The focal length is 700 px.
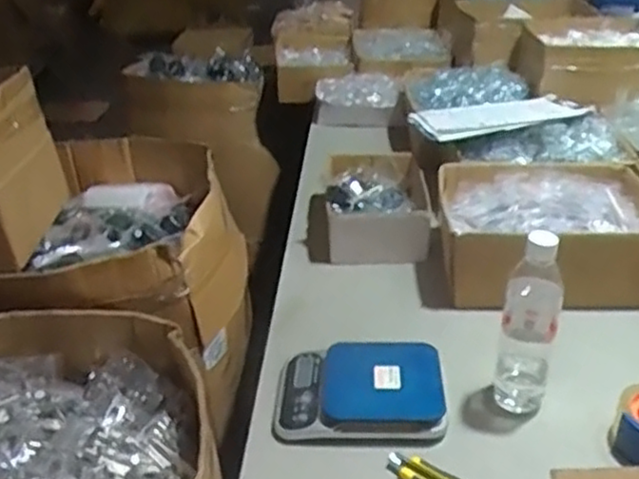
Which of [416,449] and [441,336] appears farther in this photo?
[441,336]

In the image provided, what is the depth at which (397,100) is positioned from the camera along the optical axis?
1616 mm

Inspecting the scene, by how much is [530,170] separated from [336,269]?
37.8 cm

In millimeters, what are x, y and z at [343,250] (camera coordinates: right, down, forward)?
(40, 18, 1128)

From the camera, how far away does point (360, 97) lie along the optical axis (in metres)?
1.64

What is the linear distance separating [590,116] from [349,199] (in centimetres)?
47.0

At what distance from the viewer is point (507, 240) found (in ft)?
3.24

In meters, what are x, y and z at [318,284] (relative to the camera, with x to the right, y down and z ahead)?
(-0.002, 0.069, 1.067)

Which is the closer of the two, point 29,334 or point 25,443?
point 25,443

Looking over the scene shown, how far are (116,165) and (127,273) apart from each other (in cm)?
47.6

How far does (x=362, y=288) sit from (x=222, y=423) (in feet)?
1.02

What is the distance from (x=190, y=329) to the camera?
99.9 cm

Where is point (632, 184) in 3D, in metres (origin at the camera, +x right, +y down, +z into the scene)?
(0.503, -0.088, 1.092)

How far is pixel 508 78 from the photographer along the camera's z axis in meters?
1.51

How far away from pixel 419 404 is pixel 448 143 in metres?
0.56

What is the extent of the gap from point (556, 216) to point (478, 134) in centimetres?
23.6

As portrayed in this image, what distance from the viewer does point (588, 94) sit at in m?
1.38

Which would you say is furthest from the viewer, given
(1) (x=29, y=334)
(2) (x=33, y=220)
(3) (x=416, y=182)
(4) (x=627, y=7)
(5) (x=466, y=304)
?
(4) (x=627, y=7)

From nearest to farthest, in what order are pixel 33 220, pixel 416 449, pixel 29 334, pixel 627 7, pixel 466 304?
pixel 416 449 → pixel 29 334 → pixel 466 304 → pixel 33 220 → pixel 627 7

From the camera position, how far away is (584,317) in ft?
3.16

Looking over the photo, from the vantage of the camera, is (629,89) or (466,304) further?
(629,89)

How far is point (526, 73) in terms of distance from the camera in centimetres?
156.8

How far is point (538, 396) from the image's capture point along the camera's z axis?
32.53 inches
